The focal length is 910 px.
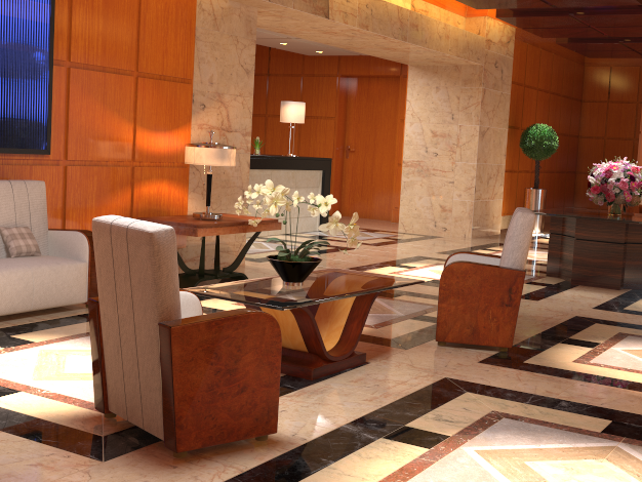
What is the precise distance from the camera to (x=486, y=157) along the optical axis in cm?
1469

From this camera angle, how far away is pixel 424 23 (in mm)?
12214

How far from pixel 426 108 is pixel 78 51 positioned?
323 inches

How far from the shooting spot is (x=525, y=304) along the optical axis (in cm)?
826

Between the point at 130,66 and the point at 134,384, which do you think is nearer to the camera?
the point at 134,384

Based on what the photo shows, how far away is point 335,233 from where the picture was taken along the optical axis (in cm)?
532

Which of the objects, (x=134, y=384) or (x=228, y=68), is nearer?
(x=134, y=384)

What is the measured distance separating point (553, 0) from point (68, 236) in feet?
23.2

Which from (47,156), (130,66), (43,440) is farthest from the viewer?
(130,66)

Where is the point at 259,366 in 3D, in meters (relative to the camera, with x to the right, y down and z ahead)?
(-0.26, 0.54, 3.93)

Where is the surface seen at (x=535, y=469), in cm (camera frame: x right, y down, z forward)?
(92, 97, 389)

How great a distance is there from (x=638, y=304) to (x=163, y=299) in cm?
616

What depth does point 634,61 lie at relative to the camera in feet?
64.4

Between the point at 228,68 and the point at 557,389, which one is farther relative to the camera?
the point at 228,68

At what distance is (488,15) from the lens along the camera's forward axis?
14.1 m

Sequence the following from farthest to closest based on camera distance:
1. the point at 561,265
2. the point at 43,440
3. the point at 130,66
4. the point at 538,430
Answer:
the point at 561,265 → the point at 130,66 → the point at 538,430 → the point at 43,440

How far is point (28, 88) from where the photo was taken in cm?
699

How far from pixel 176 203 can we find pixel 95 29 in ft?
6.14

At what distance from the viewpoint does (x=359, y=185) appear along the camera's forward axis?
1737cm

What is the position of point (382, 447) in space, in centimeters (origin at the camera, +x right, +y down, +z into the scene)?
(27, 92, 406)

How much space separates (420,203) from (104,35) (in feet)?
26.5

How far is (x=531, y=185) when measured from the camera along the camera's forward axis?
17.8 m

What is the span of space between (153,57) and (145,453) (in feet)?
16.9
